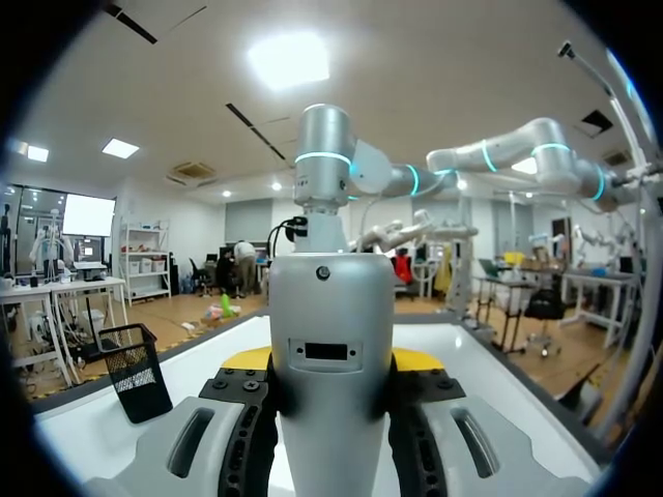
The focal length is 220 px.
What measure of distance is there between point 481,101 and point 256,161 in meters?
3.54

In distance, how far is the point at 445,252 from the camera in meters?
4.07

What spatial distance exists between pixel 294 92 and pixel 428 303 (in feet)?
13.26

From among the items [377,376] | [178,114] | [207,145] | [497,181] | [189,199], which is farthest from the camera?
[189,199]

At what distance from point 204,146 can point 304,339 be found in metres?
3.67

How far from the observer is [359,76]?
156.4 centimetres

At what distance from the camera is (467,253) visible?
6.298ft

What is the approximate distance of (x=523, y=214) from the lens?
360.4 cm

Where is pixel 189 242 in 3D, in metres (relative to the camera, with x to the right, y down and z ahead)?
(-3.675, -0.333, 4.581)

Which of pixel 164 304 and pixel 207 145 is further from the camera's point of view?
pixel 164 304

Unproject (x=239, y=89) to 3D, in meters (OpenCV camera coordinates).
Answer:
(-0.994, -1.715, 1.607)

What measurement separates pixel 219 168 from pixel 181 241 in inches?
87.55

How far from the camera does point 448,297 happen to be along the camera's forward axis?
1.95 metres

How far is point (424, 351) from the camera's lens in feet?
1.29

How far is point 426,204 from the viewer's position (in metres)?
4.97

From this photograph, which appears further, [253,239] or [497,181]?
[253,239]

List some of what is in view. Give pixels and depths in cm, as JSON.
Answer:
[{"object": "probe", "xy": [332, 343], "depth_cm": 7.3}]

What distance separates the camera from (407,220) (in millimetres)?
5049
